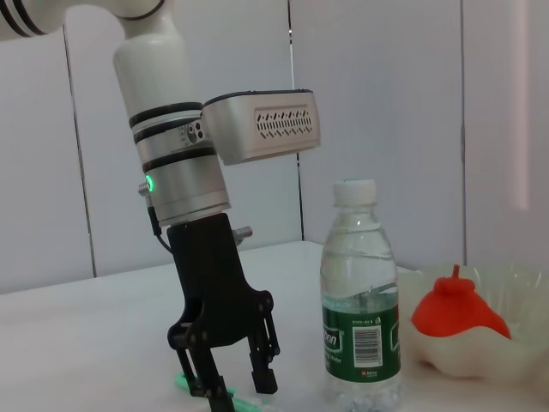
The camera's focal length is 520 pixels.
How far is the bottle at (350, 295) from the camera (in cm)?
39.5
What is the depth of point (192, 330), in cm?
34.8
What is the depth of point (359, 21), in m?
0.813
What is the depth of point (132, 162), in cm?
88.2
